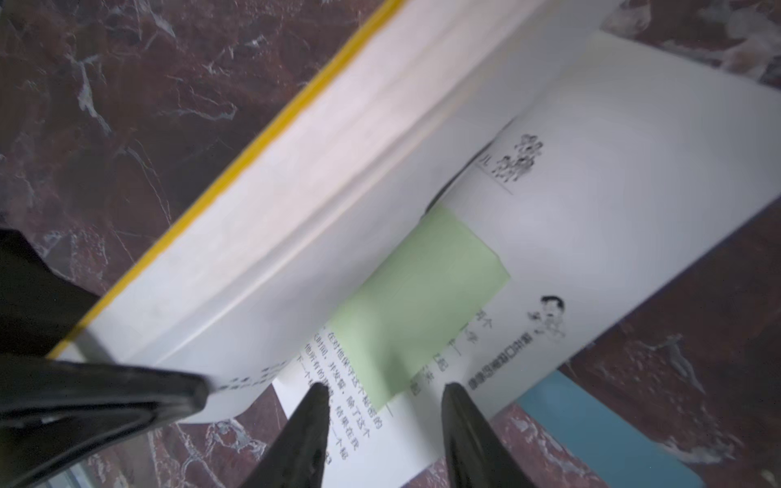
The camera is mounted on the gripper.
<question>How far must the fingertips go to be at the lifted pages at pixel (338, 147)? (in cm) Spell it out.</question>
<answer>Eight centimetres.</answer>
